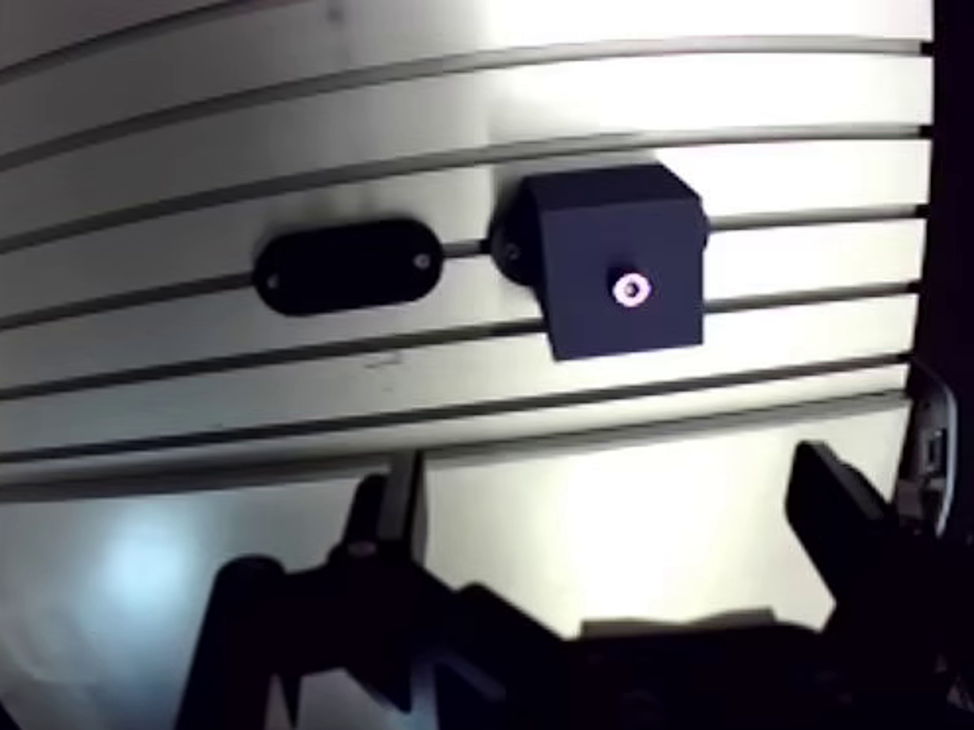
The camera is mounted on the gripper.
the flat black oval holder vs the dark blue block nearer ... The dark blue block.
the flat black oval holder width, estimated ... 1.8 inches.
max dimension of the flat black oval holder ... 4.2 inches.
real distance the dark blue block @ x=612, y=258 to the flat black oval holder @ x=351, y=270 ... 5.5 inches.
estimated depth of the slotted table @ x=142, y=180 ... 14.9 inches.
